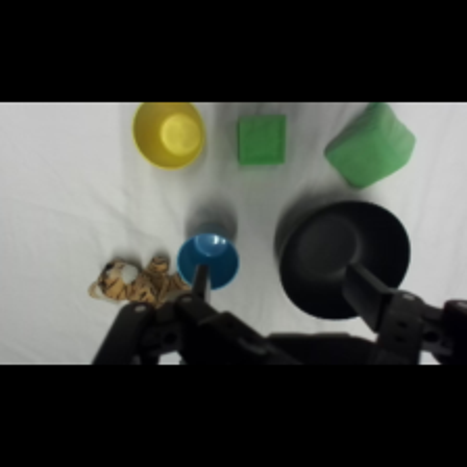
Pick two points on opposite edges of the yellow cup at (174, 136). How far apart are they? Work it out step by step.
True size: about 9.2 cm
Edge pixels: (134, 136), (203, 136)
Size in pixels = 203 - 134 = 69 px
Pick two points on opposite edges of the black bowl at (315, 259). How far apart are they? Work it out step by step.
True size: about 17.6 cm
Edge pixels: (290, 295), (396, 221)
Size in pixels = sqrt((396 - 290)^2 + (295 - 221)^2) = 129 px
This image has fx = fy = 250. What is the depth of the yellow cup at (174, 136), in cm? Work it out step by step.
Depth = focal length * true size / size in pixels = 250 * 9.2 / 69 = 33.3 cm
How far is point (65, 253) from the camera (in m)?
0.398
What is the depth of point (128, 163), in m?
0.358
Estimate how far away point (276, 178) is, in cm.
36.7
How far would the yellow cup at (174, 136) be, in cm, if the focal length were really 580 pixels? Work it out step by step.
Depth = focal length * true size / size in pixels = 580 * 9.2 / 69 = 77.3 cm
